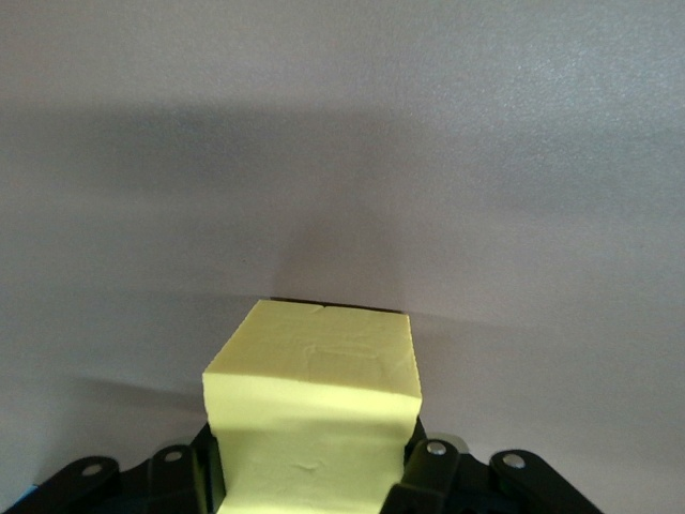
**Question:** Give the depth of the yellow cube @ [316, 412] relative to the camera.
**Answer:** 11.3 cm.

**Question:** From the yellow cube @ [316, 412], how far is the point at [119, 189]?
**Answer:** 12.6 cm.

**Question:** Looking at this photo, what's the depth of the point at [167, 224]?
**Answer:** 17.4 cm.

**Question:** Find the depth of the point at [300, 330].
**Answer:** 14.3 cm.

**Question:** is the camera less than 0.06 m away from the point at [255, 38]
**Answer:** No.

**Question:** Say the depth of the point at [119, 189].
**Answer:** 17.1 cm.

